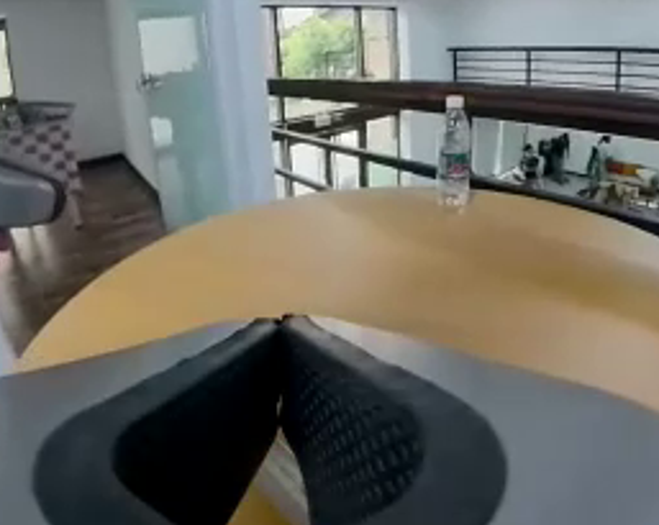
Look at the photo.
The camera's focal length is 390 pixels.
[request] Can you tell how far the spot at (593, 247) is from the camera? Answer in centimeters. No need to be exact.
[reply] That's 59 centimeters.
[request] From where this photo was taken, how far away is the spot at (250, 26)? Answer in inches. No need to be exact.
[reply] 44 inches, roughly.
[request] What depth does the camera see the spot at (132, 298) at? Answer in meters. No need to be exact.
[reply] I'd say 0.56 meters.
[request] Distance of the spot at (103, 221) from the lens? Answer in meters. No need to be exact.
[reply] I'd estimate 2.55 meters.
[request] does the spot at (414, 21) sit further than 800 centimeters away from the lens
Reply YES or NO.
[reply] NO.
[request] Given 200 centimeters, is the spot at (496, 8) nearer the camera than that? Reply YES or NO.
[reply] NO.
